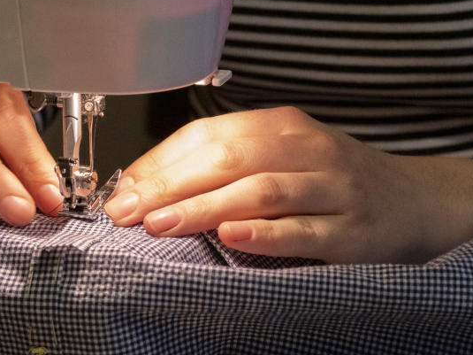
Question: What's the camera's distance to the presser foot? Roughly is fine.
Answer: Roughly 50 centimetres from the viewpoint.

